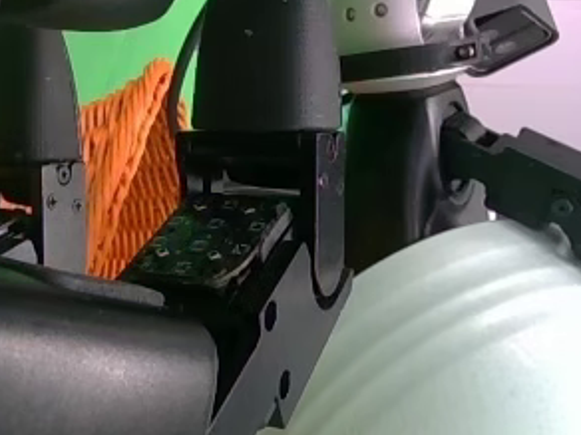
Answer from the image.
(1) i need the depth for pixel (548, 406)
Solution: about 25.8 centimetres
(2) i need the depth for pixel (440, 334)
Solution: about 26.3 centimetres
(3) i need the depth for pixel (365, 318)
Solution: about 27.3 centimetres
(4) i need the depth for pixel (154, 207)
Solution: about 45.7 centimetres
(5) i need the depth for pixel (381, 314)
Solution: about 27.2 centimetres
(6) i need the depth for pixel (566, 70)
Solution: about 276.0 centimetres
(7) Find the depth of pixel (371, 179).
Solution: about 31.3 centimetres
